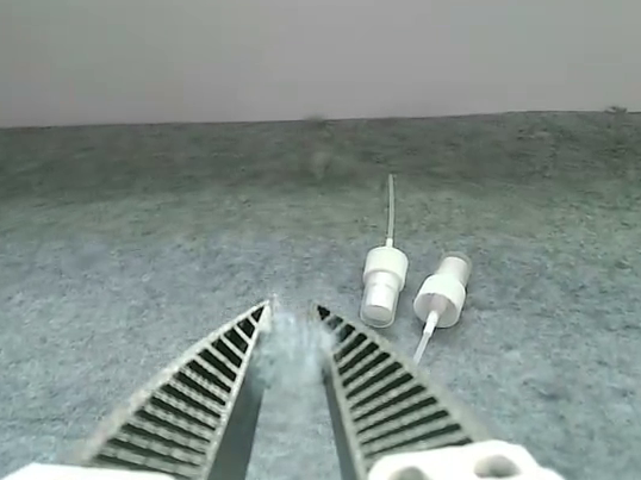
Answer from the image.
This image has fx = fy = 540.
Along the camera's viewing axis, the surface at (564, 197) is 36.2 cm out.
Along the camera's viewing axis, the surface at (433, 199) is 36.5 cm out.
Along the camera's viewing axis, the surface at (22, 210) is 37.2 cm out.
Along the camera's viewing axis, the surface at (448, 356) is 26.4 cm out.
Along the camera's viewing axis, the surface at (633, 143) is 40.7 cm out.
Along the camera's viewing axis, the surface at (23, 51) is 43.5 cm out.
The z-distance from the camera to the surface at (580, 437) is 22.9 cm.
